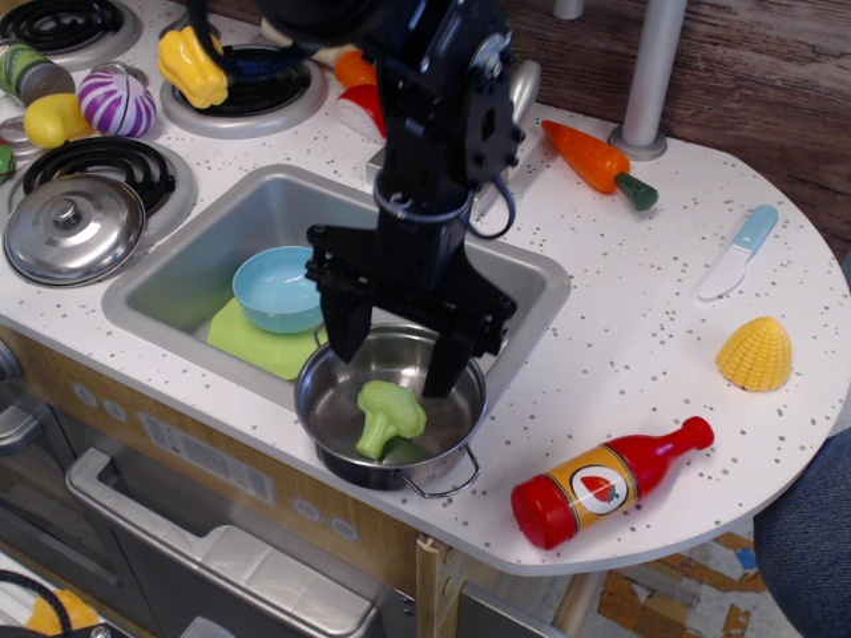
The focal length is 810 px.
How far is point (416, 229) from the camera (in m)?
0.33
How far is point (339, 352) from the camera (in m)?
0.40
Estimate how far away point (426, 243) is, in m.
0.33
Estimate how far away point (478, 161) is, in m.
0.30
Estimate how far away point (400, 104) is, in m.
0.31
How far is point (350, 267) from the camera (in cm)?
37.3
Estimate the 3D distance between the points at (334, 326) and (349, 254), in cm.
4.2
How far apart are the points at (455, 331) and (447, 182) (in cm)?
7.5
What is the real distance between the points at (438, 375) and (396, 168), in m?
0.11
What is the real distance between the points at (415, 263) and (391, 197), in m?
0.03
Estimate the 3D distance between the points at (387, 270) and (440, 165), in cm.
6.6
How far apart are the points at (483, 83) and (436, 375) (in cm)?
15.1
